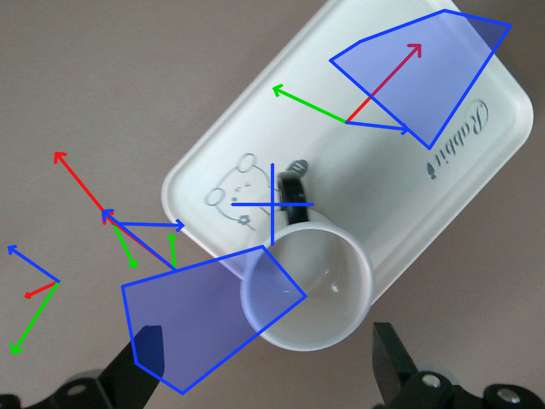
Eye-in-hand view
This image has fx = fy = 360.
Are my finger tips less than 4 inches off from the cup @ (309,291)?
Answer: no
